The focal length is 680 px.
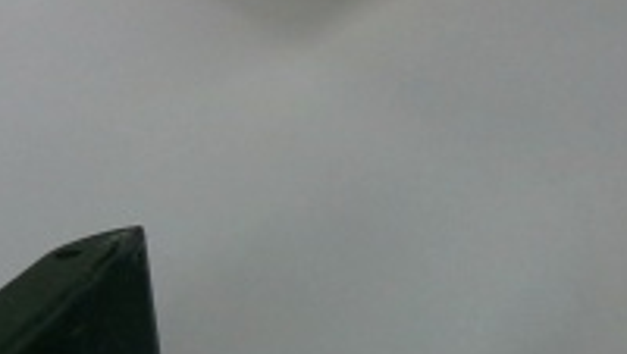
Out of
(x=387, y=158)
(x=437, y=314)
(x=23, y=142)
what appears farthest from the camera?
(x=23, y=142)

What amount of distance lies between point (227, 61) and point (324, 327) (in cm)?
11.1

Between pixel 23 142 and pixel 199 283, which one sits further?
pixel 23 142

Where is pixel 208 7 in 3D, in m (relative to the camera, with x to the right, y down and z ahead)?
(-0.038, -0.063, 0.265)

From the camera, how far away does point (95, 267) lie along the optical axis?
0.085m

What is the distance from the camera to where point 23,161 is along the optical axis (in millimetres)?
224

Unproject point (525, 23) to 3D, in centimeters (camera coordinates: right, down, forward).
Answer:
(7.7, -5.6, 24.2)

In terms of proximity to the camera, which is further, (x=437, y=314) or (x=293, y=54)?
(x=293, y=54)

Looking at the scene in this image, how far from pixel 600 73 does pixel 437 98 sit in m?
0.057

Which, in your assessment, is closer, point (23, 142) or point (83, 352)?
point (83, 352)

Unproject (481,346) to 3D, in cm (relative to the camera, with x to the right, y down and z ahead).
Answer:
(4.2, 4.2, 16.4)

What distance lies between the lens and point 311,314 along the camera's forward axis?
17.6 cm

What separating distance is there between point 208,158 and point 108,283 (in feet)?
0.431

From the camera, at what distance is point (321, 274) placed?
0.184 meters

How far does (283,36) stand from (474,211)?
0.101 m

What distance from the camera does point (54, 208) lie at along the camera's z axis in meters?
0.210

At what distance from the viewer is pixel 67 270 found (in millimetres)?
85

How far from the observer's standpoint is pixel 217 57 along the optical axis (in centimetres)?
24.6

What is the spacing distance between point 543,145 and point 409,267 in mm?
61

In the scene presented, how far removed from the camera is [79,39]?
0.260m

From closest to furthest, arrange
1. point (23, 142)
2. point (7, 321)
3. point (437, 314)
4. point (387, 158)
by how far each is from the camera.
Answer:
point (7, 321) < point (437, 314) < point (387, 158) < point (23, 142)

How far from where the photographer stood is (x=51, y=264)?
8.7 centimetres

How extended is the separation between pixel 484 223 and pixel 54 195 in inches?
4.97
